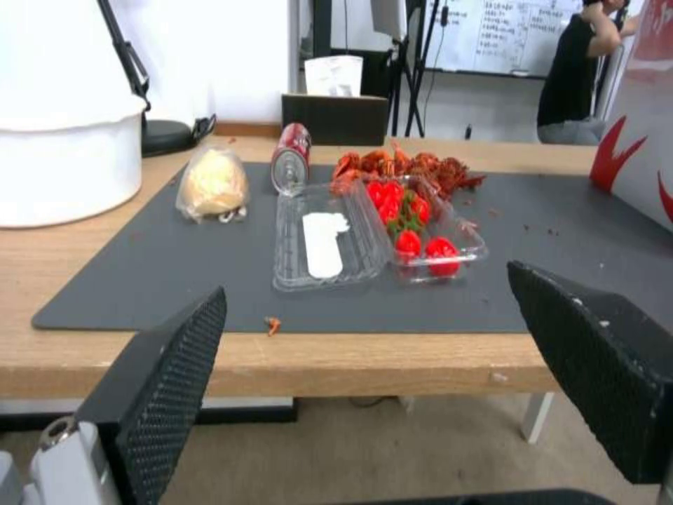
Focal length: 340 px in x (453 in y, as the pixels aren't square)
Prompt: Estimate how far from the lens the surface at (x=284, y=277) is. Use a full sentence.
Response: The camera sees the surface at (x=284, y=277) at a depth of 12.8 in.

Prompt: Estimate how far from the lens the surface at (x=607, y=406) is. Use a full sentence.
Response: The camera sees the surface at (x=607, y=406) at a depth of 3.0 in.

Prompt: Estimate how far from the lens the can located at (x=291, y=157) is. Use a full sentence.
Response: The camera sees the can located at (x=291, y=157) at a depth of 19.0 in.

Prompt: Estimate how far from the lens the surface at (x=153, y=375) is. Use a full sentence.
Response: The camera sees the surface at (x=153, y=375) at a depth of 3.0 in.

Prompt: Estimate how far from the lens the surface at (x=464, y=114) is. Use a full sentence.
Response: The camera sees the surface at (x=464, y=114) at a depth of 114.0 in.

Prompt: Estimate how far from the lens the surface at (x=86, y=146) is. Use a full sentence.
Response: The camera sees the surface at (x=86, y=146) at a depth of 14.9 in.

